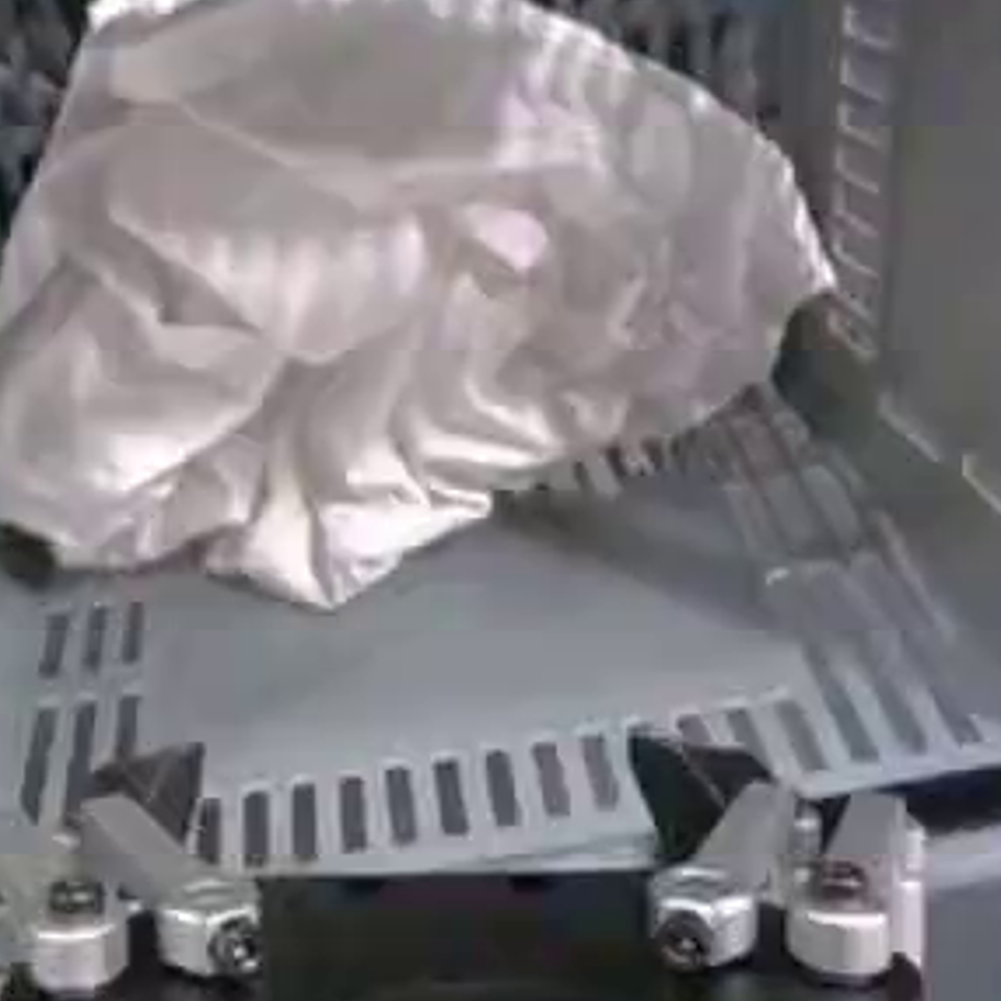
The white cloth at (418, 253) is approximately 0.262 meters in width.
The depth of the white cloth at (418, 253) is 0.362 meters.
